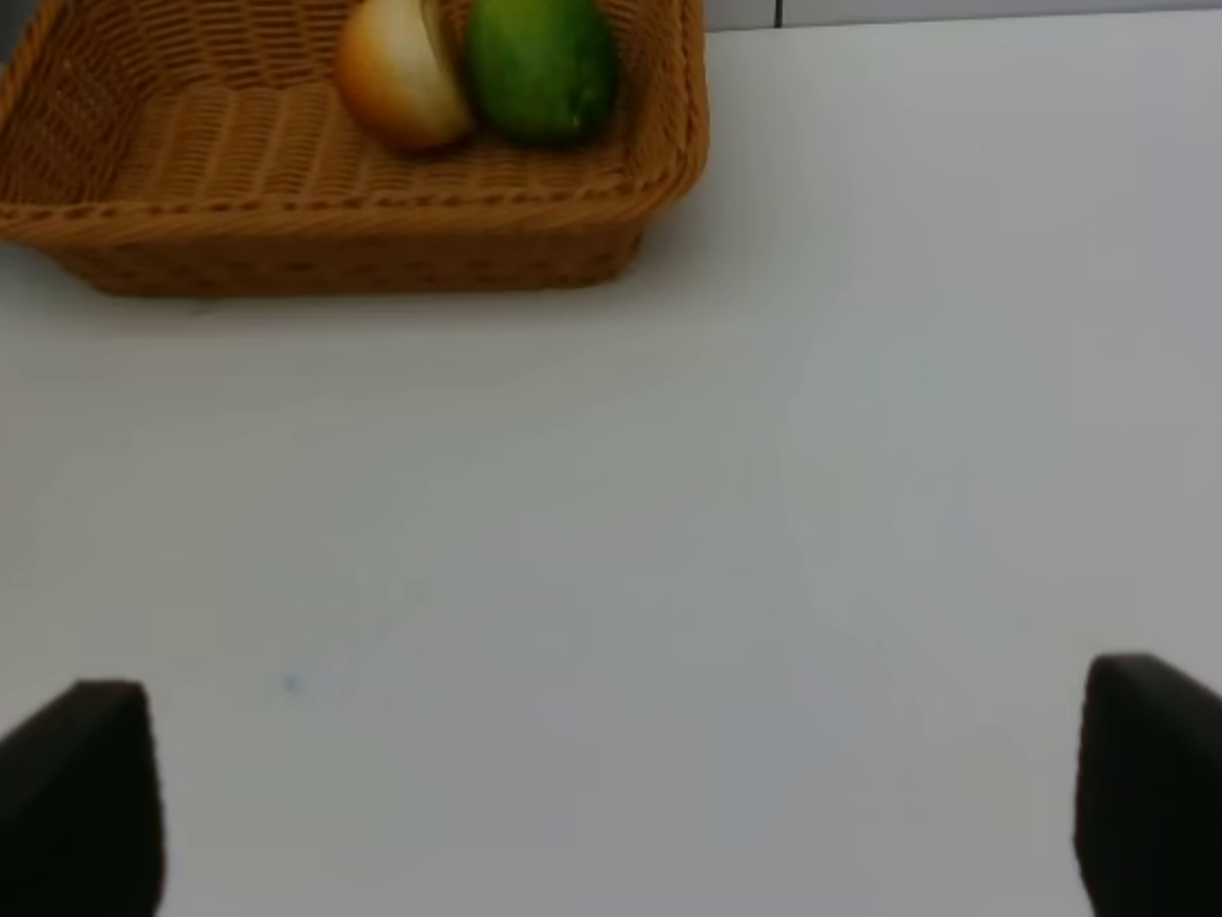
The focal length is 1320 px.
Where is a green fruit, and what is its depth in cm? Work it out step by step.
Location: (541, 49)
Endpoints: (467, 59), (616, 59)
Apparent size = 616 − 467 = 149 px
Real size ≈ 6.1 cm
Depth = focal length × real size / apparent size = 1320 × 6.1 / 149 = 54.0 cm
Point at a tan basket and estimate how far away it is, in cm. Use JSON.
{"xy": [165, 141], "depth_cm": 58.5}
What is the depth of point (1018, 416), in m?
0.45
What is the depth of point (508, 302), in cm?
51.2
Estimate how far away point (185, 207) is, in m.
0.47
